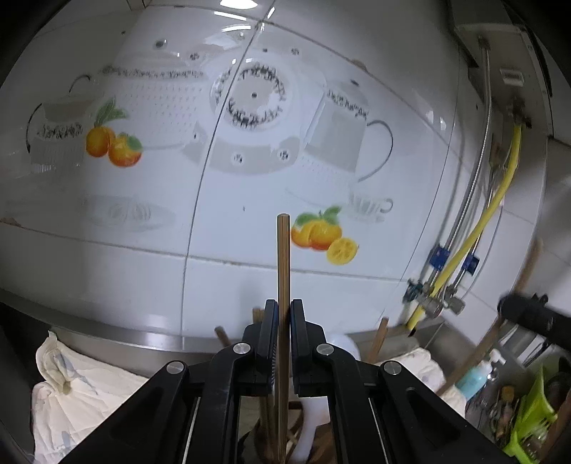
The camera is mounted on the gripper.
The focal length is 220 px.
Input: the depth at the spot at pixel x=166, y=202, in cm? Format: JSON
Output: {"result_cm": 17.4}
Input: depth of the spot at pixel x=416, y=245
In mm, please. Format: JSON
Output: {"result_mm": 322}
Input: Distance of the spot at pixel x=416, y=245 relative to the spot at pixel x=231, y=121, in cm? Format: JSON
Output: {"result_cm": 32.6}
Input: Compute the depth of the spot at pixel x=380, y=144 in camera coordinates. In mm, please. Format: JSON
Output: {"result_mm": 223}
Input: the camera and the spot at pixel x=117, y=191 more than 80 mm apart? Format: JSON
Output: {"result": true}
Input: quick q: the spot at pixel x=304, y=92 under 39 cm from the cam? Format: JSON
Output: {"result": true}
